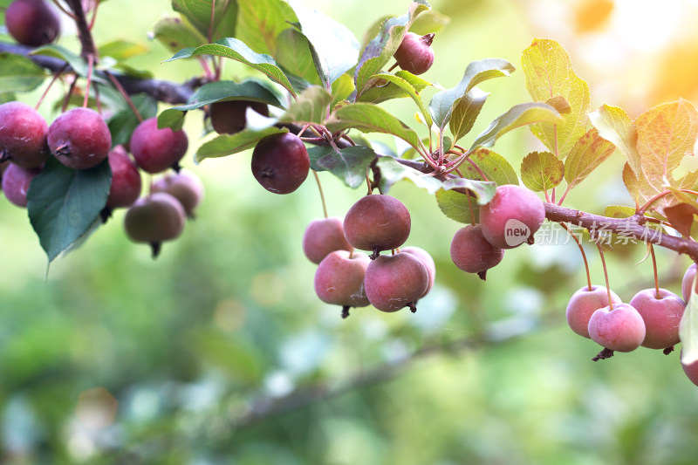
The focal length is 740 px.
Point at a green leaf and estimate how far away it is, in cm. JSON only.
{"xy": [239, 56], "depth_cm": 26.2}
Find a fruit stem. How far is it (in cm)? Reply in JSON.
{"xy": [321, 193], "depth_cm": 33.4}
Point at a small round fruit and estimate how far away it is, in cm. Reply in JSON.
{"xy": [377, 223], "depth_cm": 26.1}
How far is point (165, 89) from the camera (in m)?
0.353
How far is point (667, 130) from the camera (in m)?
0.274
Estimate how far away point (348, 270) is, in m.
0.302
